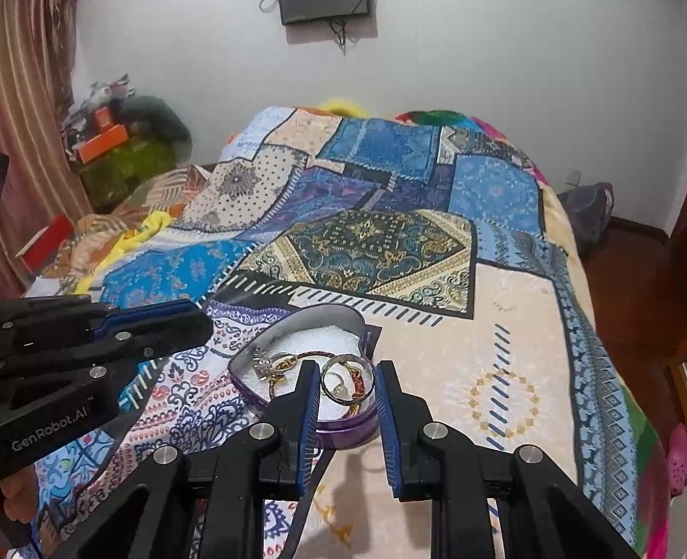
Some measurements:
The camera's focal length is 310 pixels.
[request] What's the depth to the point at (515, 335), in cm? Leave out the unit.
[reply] 23.1
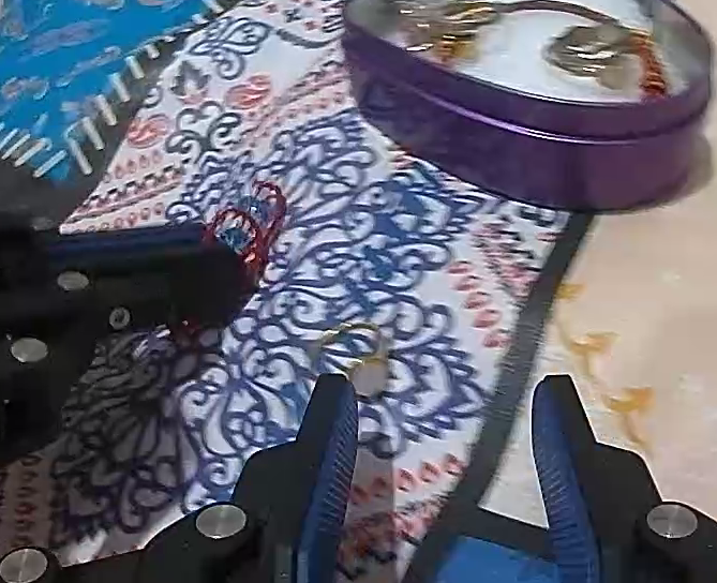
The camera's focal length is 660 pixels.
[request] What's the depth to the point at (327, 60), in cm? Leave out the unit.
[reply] 21.2
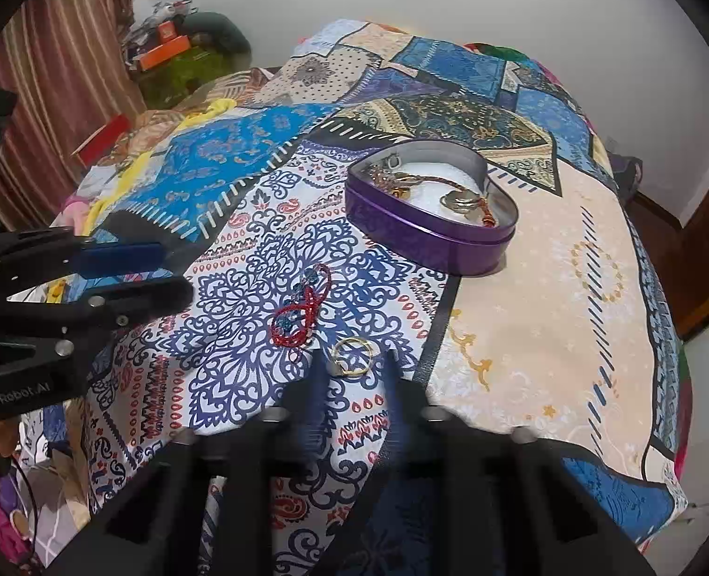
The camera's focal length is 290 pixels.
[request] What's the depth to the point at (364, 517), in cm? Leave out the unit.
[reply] 7.8
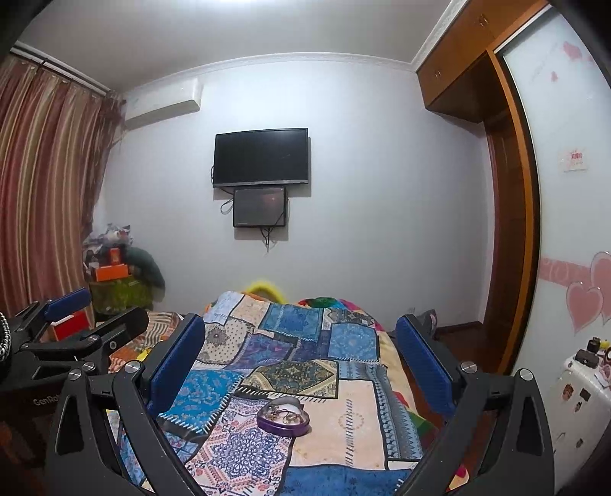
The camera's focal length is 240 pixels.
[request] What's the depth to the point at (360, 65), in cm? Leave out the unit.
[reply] 157.2
